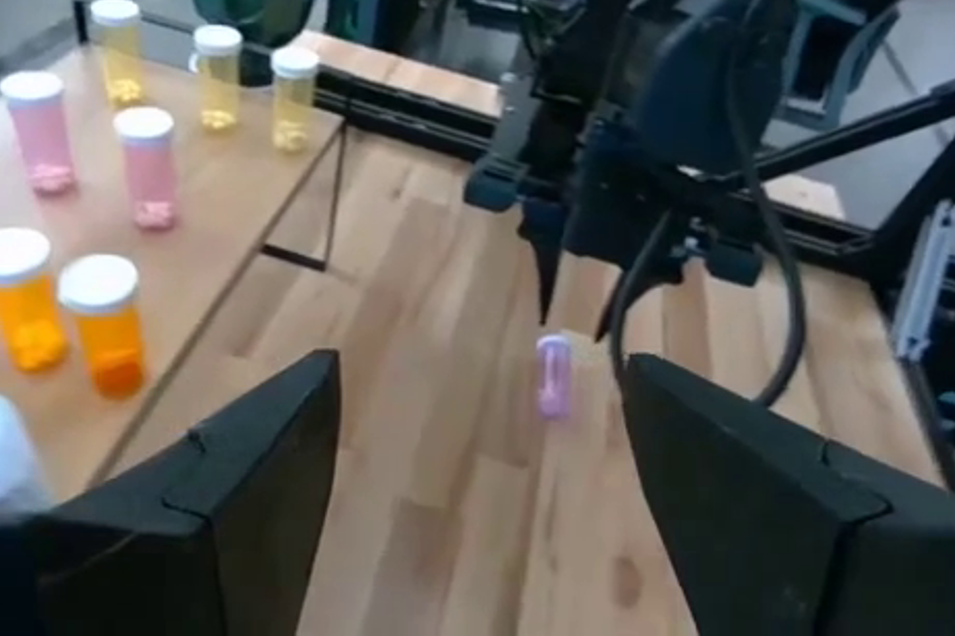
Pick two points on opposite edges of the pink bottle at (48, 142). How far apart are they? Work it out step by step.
True span ≈ 6.5 cm
Opposite edges: (25, 72), (65, 192)
Span in the image = √((65 − 25)² + (192 − 72)²) = 126 px
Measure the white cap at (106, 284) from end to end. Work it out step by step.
True span ≈ 2.8 cm
Opposite edges: (59, 284), (137, 284)
Span in the image = 137 − 59 = 78 px
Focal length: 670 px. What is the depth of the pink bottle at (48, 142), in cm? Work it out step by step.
Distance from the camera = focal length × true span / span in the image = 670 × 6.5 / 126 = 34.6 cm
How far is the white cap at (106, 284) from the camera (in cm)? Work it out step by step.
Distance from the camera = focal length × true span / span in the image = 670 × 2.8 / 78 = 24.1 cm
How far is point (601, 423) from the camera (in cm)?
50.8
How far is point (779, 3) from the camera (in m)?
0.291
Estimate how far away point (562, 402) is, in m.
0.508
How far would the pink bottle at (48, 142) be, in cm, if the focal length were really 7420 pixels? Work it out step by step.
Distance from the camera = focal length × true span / span in the image = 7420 × 6.5 / 126 = 382.8 cm
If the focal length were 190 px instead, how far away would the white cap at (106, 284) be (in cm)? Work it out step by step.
Distance from the camera = focal length × true span / span in the image = 190 × 2.8 / 78 = 6.8 cm
